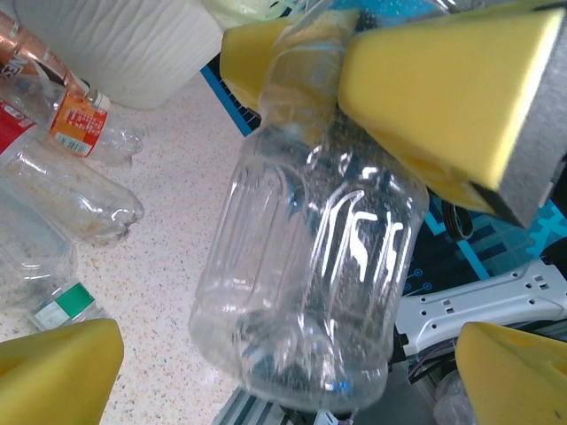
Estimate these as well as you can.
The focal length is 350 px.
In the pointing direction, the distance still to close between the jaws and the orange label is 11 inches.
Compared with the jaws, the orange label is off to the left.
